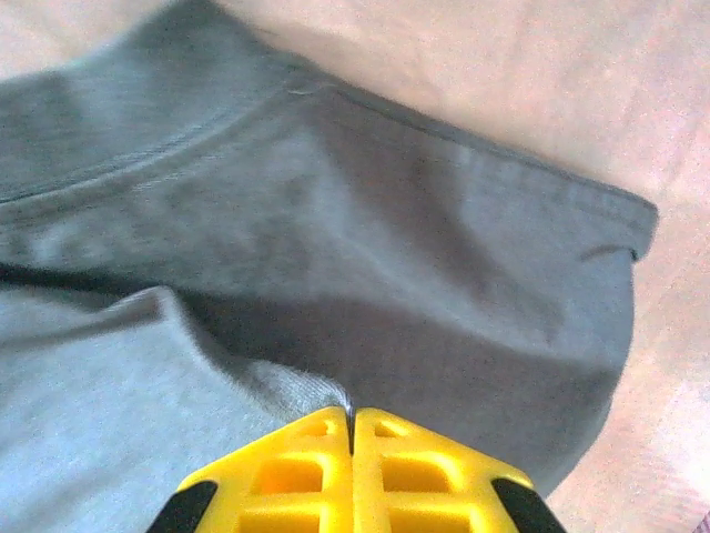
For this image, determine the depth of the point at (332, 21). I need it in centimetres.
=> 10.8 centimetres
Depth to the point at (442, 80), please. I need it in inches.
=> 4.9 inches
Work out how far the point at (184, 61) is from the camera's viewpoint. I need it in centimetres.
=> 10.1 centimetres
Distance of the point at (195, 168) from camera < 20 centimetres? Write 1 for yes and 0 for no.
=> 1
